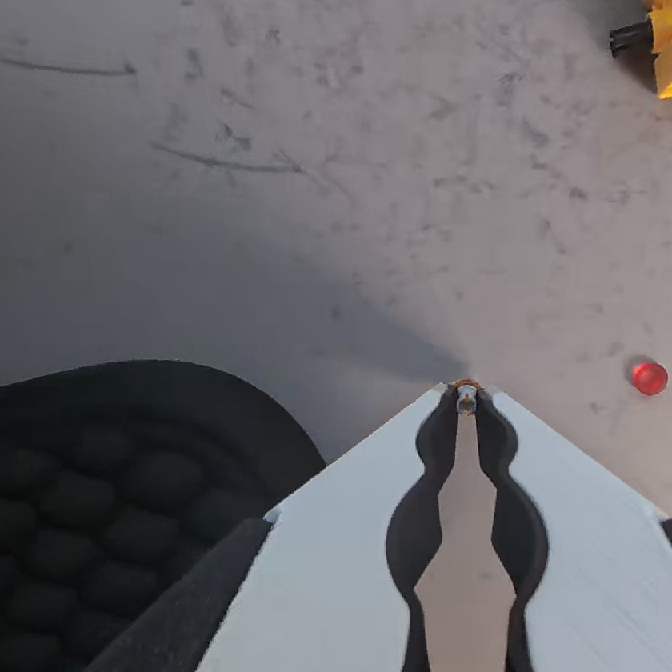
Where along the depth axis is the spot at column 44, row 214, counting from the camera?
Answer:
0.180 metres
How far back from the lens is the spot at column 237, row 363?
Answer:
0.172 metres
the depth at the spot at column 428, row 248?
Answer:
0.156 metres
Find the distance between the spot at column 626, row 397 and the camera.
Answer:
0.147 metres
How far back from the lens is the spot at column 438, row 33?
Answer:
0.151 metres
